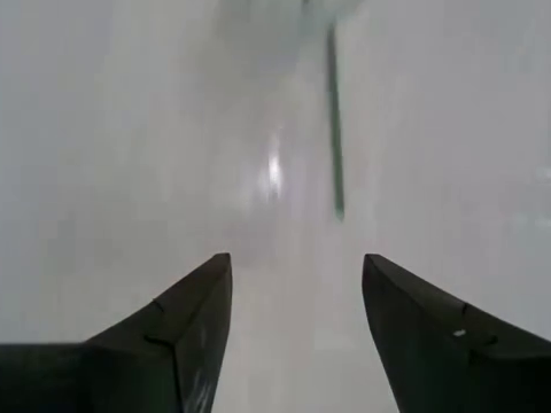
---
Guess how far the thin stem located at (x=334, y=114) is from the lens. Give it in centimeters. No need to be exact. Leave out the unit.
23
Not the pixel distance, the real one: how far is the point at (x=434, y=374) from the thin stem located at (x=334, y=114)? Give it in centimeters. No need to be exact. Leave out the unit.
18
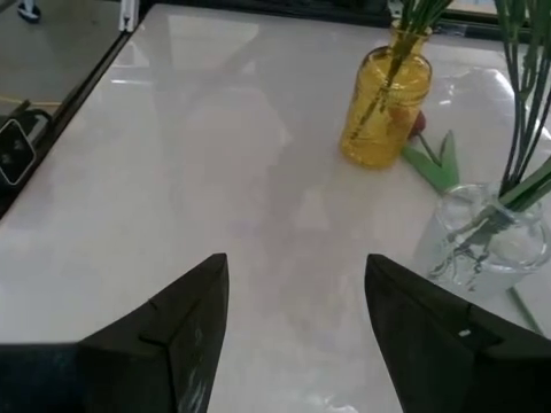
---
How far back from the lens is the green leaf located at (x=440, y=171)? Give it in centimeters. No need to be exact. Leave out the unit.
37
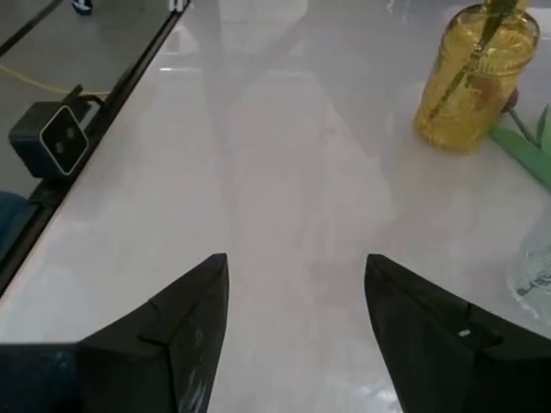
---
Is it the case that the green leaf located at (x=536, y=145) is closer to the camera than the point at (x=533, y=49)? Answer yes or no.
no
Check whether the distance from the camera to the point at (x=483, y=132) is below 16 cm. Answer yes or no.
no
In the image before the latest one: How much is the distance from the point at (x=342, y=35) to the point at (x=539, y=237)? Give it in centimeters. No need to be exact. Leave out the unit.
46
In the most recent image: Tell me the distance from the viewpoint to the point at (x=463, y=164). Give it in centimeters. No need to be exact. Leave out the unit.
32
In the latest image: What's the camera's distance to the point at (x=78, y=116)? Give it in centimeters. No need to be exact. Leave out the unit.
30
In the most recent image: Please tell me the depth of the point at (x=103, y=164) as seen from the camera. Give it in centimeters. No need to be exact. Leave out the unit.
31
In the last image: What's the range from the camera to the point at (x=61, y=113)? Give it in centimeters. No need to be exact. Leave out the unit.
28
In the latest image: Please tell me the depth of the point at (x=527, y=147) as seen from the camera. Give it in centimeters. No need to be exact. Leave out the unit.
32
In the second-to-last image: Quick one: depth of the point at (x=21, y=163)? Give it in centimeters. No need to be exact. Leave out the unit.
30
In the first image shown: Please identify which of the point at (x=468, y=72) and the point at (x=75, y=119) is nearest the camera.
point at (x=75, y=119)
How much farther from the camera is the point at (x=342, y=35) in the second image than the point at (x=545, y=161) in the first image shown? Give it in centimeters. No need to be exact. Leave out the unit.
30
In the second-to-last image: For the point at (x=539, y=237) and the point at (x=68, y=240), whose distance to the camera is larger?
point at (x=68, y=240)
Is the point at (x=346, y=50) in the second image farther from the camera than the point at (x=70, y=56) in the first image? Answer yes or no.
yes
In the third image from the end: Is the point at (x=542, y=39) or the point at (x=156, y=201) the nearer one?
point at (x=156, y=201)
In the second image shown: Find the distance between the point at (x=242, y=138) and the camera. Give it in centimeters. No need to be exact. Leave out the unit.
39
